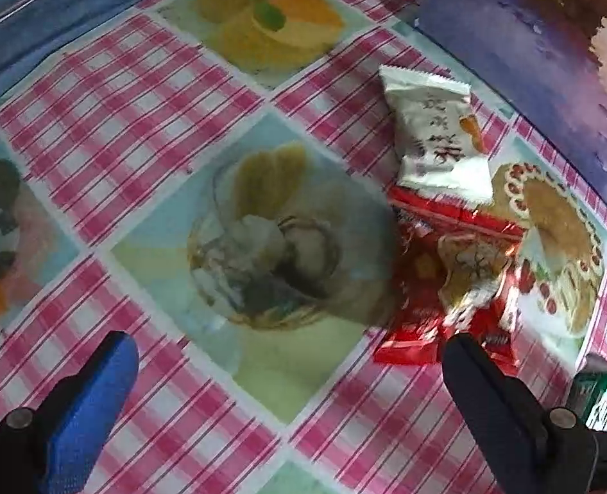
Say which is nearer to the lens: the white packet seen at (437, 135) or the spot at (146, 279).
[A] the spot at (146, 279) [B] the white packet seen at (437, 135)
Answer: A
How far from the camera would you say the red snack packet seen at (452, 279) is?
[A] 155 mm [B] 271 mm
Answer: A
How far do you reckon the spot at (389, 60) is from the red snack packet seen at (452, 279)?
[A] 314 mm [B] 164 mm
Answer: B
